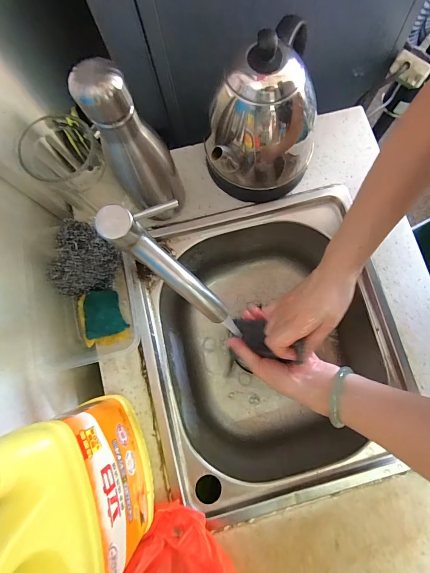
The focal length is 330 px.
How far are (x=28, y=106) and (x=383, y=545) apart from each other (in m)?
0.712

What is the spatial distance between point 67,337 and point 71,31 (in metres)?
0.371

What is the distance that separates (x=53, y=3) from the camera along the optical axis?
36.7cm

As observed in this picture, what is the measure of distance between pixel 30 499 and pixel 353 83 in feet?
2.292

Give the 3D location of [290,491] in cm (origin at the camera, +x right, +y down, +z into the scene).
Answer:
(9.2, 23.9, 39.1)

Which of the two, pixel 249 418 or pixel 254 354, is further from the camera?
pixel 249 418

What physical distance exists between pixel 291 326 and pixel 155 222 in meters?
0.233

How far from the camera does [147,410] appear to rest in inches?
16.74

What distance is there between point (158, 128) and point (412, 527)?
2.285 ft

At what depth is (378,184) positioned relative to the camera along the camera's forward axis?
0.344 meters

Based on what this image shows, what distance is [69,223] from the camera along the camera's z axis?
37.8 cm

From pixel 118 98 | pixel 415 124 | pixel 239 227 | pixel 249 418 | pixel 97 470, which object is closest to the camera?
pixel 118 98

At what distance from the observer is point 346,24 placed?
44.6cm

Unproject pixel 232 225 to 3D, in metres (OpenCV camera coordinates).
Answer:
(0.028, -0.088, 0.456)

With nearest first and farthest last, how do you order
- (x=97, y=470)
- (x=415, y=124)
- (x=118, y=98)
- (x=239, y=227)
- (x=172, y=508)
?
1. (x=118, y=98)
2. (x=97, y=470)
3. (x=415, y=124)
4. (x=172, y=508)
5. (x=239, y=227)

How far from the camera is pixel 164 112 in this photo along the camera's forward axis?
55.8 cm

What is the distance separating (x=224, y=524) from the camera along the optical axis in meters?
0.391

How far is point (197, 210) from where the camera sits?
46.1 cm

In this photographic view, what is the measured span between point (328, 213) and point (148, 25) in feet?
1.090

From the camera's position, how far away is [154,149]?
13.51 inches

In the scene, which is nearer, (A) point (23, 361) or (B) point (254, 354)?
(A) point (23, 361)

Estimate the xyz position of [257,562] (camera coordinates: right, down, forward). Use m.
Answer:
(0.052, 0.316, 0.390)

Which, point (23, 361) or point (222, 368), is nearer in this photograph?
point (23, 361)
